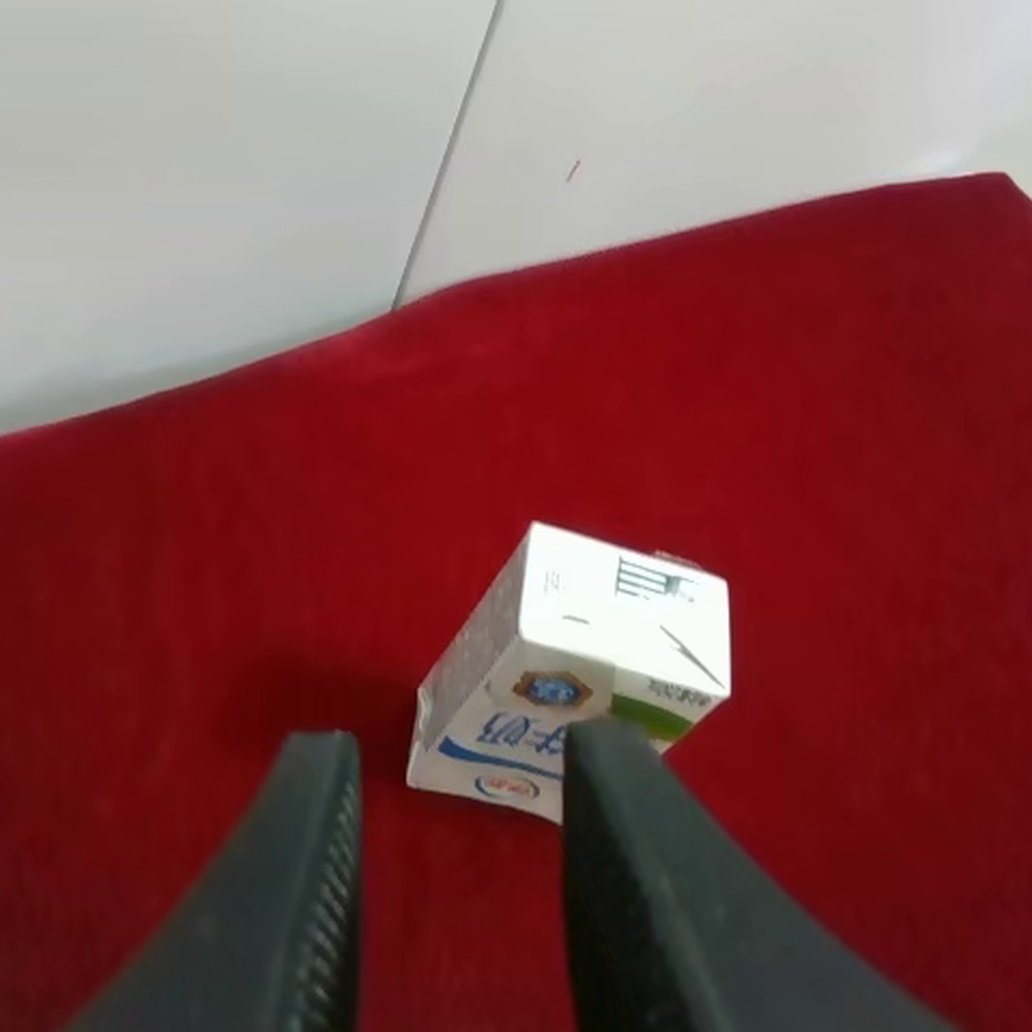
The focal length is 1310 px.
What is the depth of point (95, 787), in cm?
40.9
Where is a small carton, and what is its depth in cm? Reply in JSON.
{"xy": [588, 628], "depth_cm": 36.6}
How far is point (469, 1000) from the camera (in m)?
0.40
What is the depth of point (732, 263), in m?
0.66
